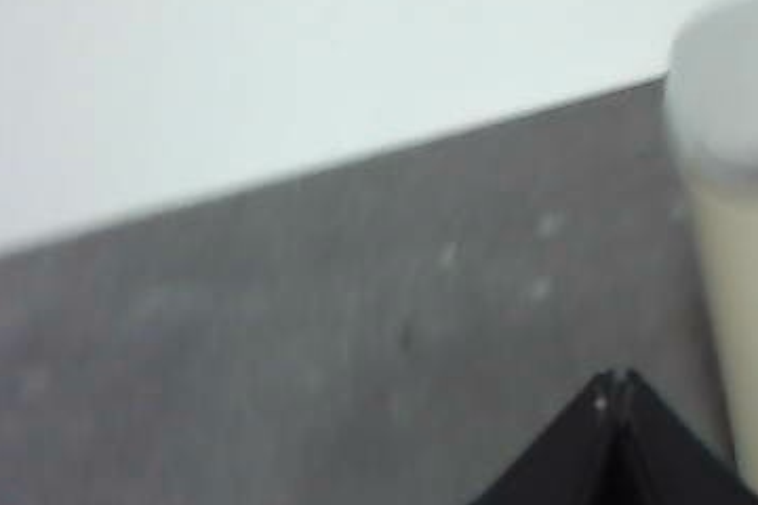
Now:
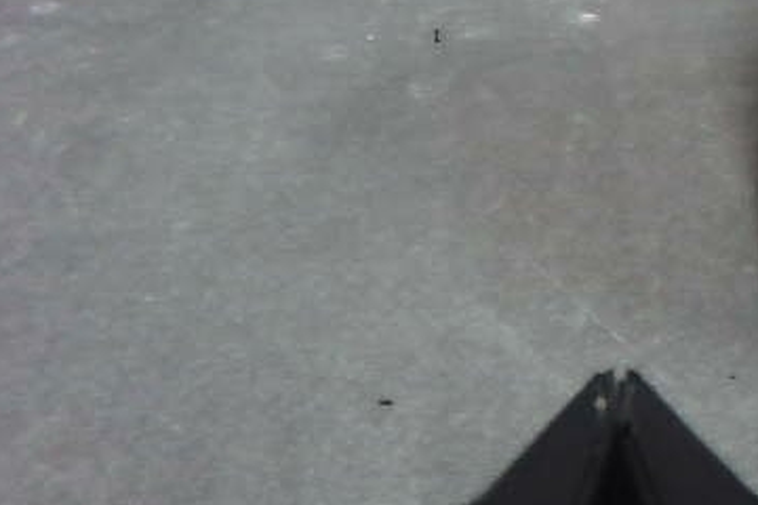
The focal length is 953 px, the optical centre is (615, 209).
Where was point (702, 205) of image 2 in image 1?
hidden
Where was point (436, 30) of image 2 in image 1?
[404, 333]
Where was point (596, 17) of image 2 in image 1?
[549, 287]
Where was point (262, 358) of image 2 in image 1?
out of view
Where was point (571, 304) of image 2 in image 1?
out of view
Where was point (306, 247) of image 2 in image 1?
out of view
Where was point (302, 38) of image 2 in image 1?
[282, 368]
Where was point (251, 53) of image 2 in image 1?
[238, 395]
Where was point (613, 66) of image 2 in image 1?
[573, 340]
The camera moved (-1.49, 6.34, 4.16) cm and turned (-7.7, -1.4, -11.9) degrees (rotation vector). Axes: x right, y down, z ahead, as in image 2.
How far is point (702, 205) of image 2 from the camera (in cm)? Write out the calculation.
Same point in image 1: hidden, so can't triangulate
Depth ≈ 34.9 cm
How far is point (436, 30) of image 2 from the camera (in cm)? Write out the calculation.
Same point in image 1: (404, 333)
Lens distortion: small
Corrected for the turn = (404, 333) rotated by (7.7, 1.4, 11.9) degrees = (422, 162)
Shift in y = 162 - 30 = 132 px
Pixels from centre = 162 - 209 = -47 px
Depth = (focal length × move down - pixels from centre × move ahead) / shift = (953 × 6.34 - (-47) × 4.16) / 132 = (6042.02 - (-195.52)) / 132 = 6237.54 / 132 = 47.3 cm
